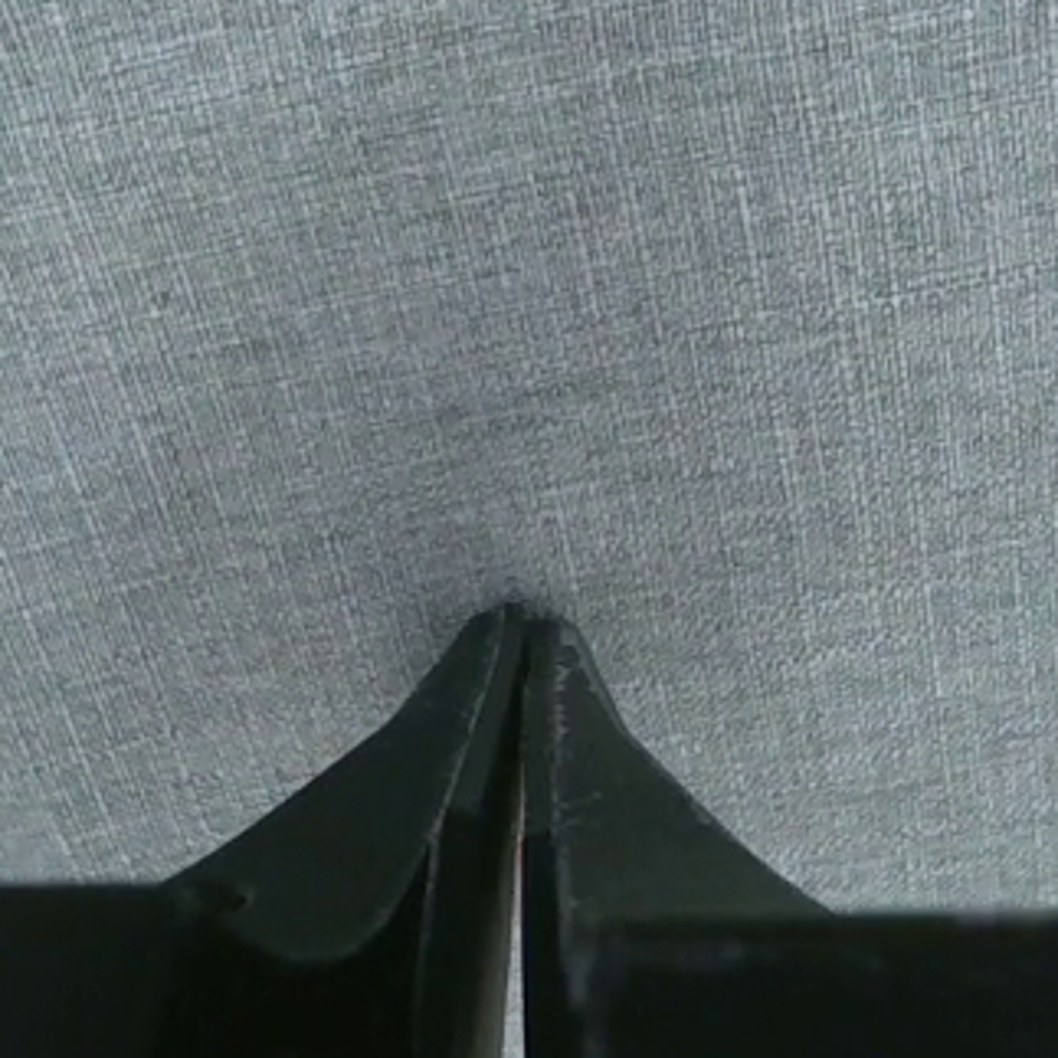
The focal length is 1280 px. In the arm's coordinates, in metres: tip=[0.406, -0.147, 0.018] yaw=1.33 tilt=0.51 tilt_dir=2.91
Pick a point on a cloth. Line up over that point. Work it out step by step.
Cloth: at (899, 178)
Where the gripper would land: (527, 636)
Error right in the picture: about 0.039 m
Error up in the picture: about 0.054 m
Picture right, in the arm's axes = (cos(yaw), sin(yaw)) = (cos(1.33), sin(1.33)) = (0.238, 0.971)
Picture up, in the arm's axes = (-sin(yaw), cos(yaw)) = (-0.971, 0.238)
Move = error right * picture right + error up * picture up = 0.039 * (0.238, 0.971) + 0.054 * (-0.971, 0.238) = (-0.043, 0.051) m
New position = tip + move = (0.406, -0.147) + (-0.043, 0.051) = (0.363, -0.096) m
Length of the move = sqrt((-0.043)^2 + 0.051^2) = 0.067 m
Lined up before the move (within 0.02 m)? 0.067 >= 0.02, so no
